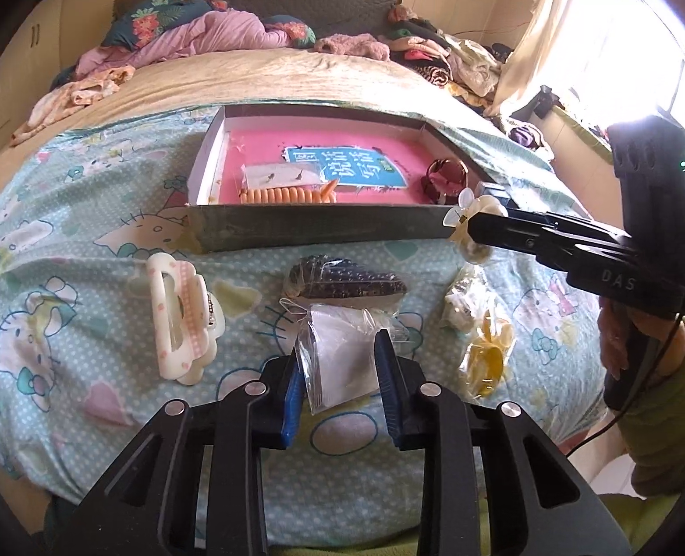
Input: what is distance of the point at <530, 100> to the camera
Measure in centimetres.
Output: 122.5 cm.
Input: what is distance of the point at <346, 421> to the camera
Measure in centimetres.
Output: 12.9 cm.
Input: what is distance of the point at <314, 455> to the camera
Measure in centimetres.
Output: 11.8 cm.
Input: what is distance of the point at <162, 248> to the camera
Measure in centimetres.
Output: 16.4 cm.
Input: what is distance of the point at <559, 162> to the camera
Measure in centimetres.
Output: 124.8 cm.
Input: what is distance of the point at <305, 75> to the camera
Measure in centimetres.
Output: 55.0 cm.
